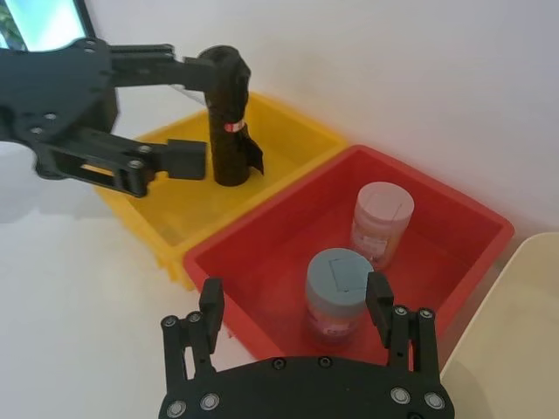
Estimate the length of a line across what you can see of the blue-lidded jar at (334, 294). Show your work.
True size ≈ 6.8 cm
Edges: (326, 335), (345, 248)
Apparent size = sqrt((345 - 326)^2 + (335 - 248)^2) = 89 px
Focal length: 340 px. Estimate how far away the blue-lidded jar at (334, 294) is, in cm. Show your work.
Depth = focal length * true size / apparent size = 340 * 6.8 / 89 = 26.0 cm
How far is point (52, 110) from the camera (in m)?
0.145
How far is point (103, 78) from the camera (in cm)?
16.3
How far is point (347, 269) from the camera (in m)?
0.251
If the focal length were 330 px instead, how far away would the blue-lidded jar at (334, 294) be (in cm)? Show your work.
Depth = focal length * true size / apparent size = 330 * 6.8 / 89 = 25.2 cm
